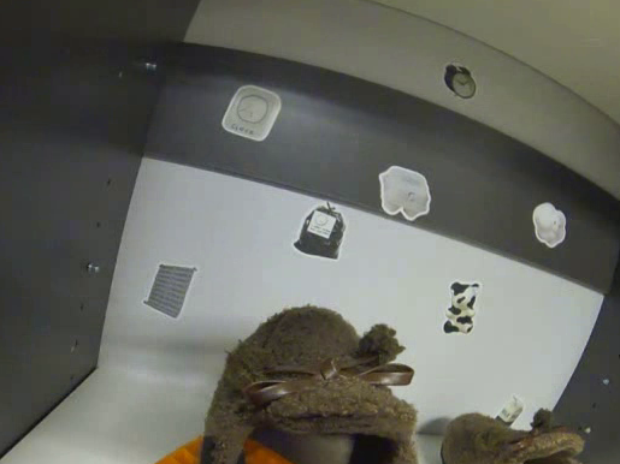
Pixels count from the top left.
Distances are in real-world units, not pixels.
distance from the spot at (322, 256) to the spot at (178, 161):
0.13 meters
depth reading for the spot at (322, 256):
0.28 meters
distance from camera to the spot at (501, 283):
0.31 meters
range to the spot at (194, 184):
0.27 meters
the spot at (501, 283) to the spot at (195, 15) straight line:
0.35 meters
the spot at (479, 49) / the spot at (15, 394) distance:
0.44 meters
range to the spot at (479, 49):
0.29 meters
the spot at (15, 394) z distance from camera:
0.13 meters
